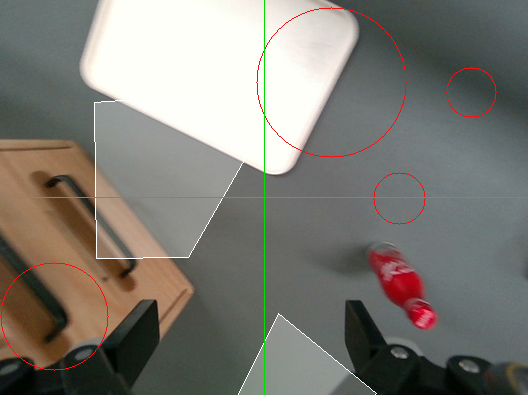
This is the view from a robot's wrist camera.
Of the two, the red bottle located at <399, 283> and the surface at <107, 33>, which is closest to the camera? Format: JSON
{"result": "red bottle located at <399, 283>"}

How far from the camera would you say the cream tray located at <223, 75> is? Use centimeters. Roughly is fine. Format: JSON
{"result_cm": 51}

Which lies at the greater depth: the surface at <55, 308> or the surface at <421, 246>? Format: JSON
{"result": "surface at <421, 246>"}

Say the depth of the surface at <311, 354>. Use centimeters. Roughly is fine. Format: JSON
{"result_cm": 59}

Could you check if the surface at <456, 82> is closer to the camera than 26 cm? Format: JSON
{"result": false}

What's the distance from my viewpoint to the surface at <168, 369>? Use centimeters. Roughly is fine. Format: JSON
{"result_cm": 63}

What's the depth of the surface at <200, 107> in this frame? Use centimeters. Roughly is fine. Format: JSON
{"result_cm": 52}

